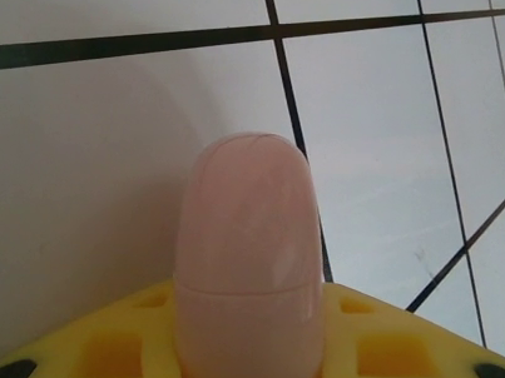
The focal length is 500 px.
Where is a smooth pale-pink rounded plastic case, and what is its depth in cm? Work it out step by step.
Pixel: (248, 237)
Endpoints: (174, 282), (322, 271)
Span in the image = √((322 - 174)² + (282 - 271)²) = 148 px
Actual span ≈ 2.1 cm
Distance = focal length × actual span / span in the image = 500 × 2.1 / 148 = 7.1 cm
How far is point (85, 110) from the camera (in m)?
0.090
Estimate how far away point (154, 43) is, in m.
0.103
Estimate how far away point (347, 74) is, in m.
0.158
